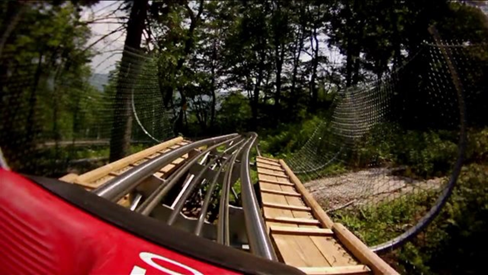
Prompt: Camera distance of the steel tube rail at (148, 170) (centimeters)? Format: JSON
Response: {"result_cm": 347.1}

